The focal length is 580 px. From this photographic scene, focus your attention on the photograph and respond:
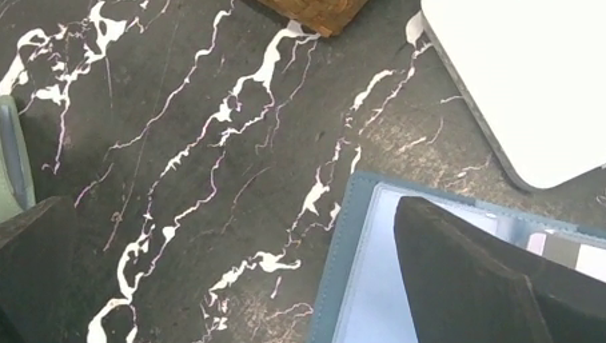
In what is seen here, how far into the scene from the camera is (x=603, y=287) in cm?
9.2

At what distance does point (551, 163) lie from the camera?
0.25m

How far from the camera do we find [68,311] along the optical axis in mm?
308

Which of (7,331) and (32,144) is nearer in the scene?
(7,331)

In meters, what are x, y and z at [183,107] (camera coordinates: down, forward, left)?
(-0.035, 0.309, 0.065)

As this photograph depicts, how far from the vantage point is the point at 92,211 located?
0.31m

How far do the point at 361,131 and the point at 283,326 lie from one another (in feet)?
0.33

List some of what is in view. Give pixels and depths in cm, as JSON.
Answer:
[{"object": "blue holder", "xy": [382, 328], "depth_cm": 26.4}]

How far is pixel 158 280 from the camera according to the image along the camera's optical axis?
30.0 cm

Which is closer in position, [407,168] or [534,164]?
[534,164]

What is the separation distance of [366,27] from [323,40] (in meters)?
0.02

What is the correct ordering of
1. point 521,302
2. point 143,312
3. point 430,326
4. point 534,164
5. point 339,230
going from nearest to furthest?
point 521,302 < point 430,326 < point 534,164 < point 339,230 < point 143,312

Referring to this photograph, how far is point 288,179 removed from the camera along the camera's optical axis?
0.29 meters

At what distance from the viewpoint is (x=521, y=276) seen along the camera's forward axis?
0.09 m

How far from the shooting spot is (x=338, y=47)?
0.29 meters

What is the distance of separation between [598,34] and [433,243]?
0.18 meters

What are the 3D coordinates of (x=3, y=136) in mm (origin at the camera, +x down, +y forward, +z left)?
(-20, 315, 172)

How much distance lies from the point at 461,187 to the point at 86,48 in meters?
0.22
